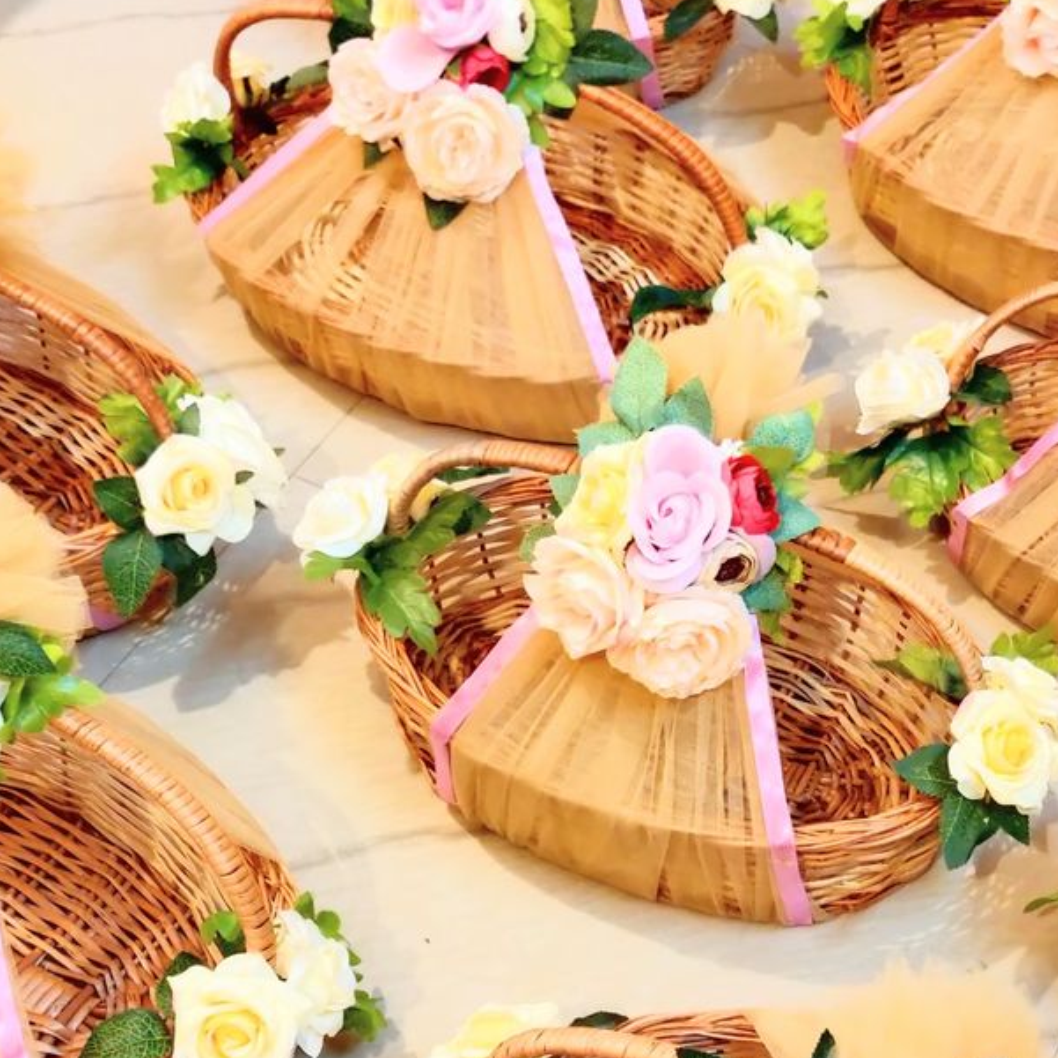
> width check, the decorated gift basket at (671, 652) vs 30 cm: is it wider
Yes.
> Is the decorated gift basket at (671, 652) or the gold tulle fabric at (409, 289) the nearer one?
That's the decorated gift basket.
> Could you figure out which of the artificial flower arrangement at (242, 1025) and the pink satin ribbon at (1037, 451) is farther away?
the pink satin ribbon
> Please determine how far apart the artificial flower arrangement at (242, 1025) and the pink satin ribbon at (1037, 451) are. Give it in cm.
55.7 cm or so.
